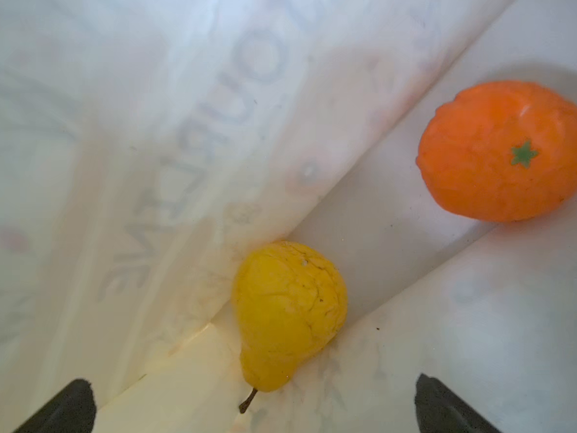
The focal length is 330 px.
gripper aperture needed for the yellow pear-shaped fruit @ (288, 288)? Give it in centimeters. approximately 6.3 cm
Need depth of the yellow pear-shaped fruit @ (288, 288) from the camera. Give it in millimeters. approximately 175 mm
